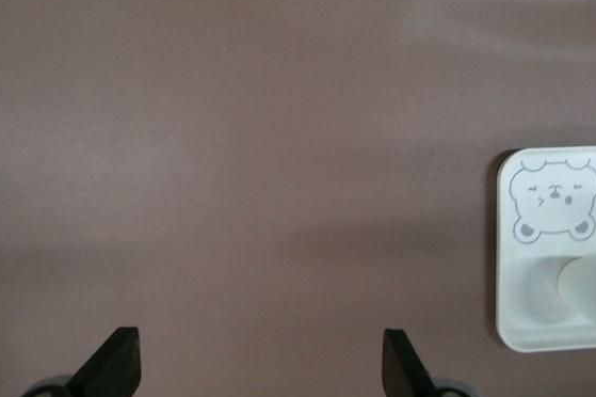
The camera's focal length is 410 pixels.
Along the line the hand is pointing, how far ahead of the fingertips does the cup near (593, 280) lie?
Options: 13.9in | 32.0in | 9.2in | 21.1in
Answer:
9.2in
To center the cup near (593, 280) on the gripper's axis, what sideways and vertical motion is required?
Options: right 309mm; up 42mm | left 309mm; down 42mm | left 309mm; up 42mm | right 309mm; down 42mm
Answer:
right 309mm; down 42mm
